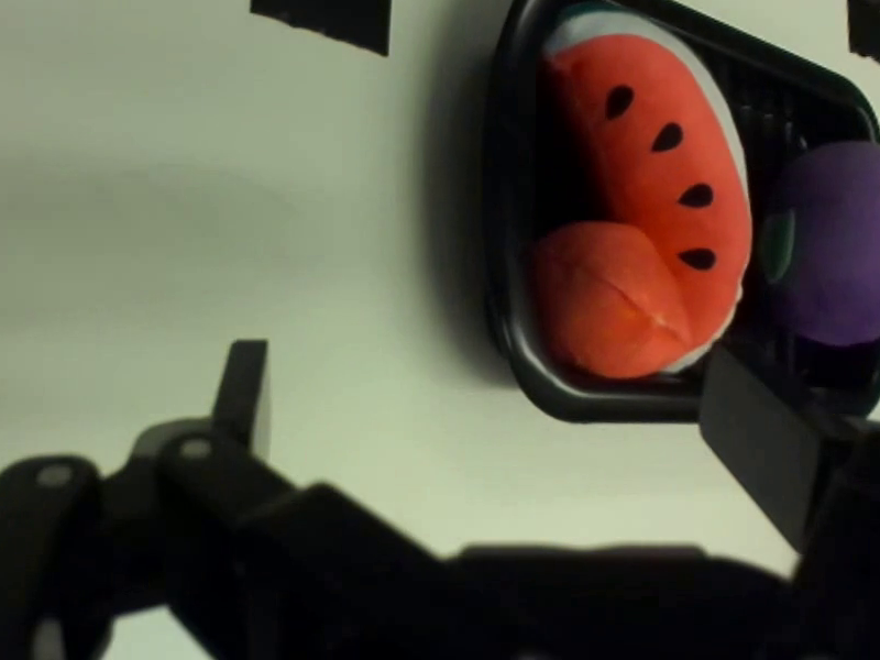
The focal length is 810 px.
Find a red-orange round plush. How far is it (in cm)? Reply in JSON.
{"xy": [600, 301], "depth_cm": 24.7}
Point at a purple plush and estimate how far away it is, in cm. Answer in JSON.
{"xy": [853, 246], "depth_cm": 31.6}
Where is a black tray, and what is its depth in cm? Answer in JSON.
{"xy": [514, 198], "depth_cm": 24.7}
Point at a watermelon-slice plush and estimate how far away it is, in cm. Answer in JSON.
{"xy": [682, 155], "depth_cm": 25.9}
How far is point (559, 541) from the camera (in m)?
0.288
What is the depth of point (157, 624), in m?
0.208
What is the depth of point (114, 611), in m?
0.115
